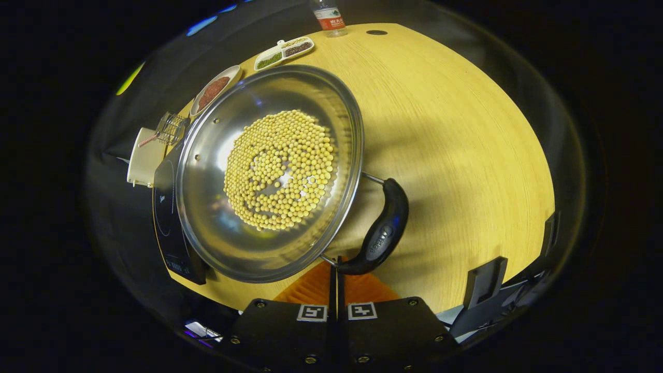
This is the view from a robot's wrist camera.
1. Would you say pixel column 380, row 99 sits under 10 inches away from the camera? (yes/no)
yes
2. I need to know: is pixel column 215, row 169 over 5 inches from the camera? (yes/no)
yes
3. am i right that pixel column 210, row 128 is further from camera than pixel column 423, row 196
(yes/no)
yes
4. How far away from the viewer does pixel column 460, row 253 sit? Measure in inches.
around 4.9 inches
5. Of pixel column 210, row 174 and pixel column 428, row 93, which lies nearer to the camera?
pixel column 428, row 93
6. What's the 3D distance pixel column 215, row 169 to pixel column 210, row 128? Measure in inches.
around 3.1 inches
